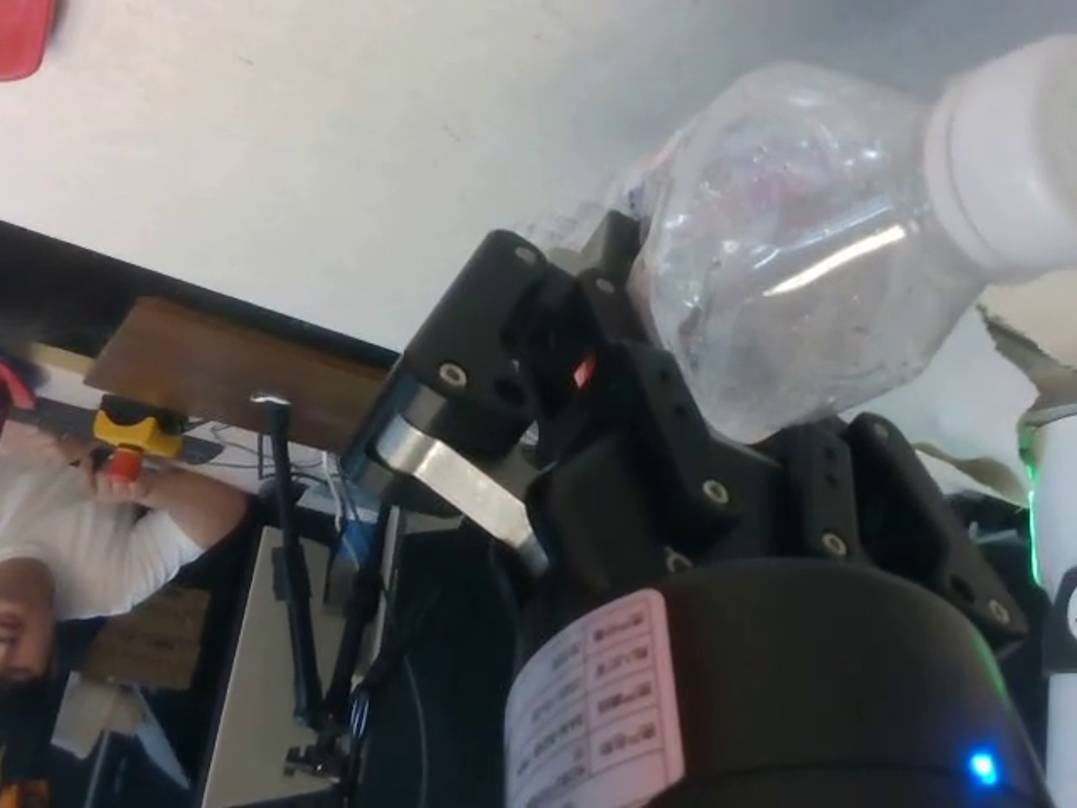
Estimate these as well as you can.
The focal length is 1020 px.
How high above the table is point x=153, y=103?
Approx. 0 millimetres
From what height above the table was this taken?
Approx. 225 millimetres
